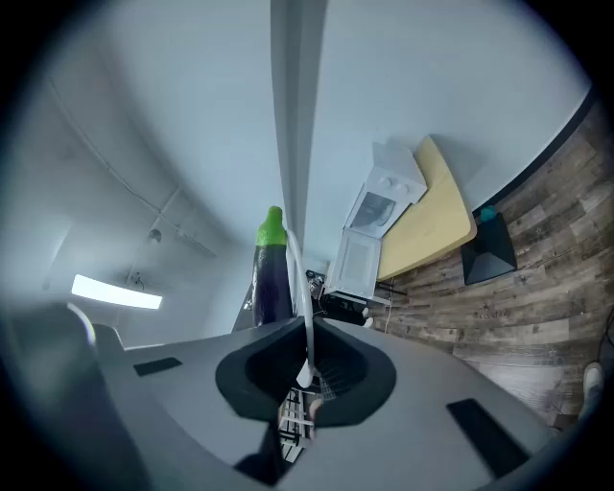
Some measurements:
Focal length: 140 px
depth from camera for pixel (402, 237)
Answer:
Somewhere near 61.6 centimeters.
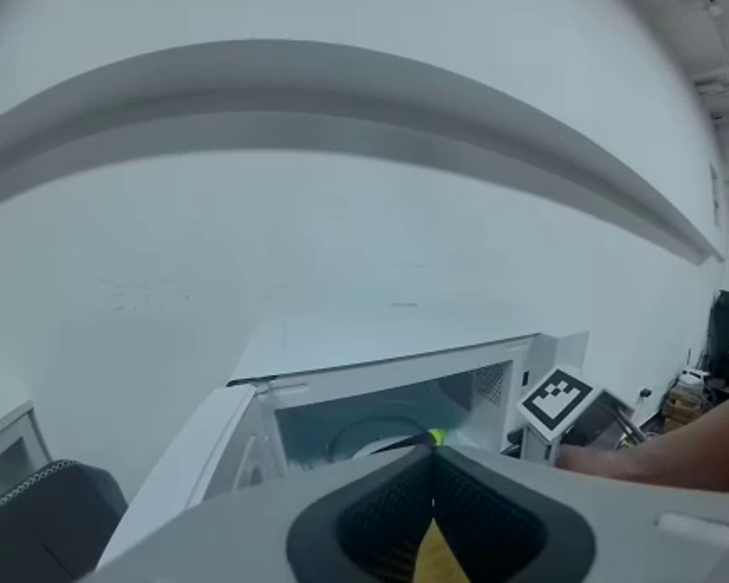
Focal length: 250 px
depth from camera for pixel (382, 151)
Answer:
Somewhere near 58.2 centimeters.
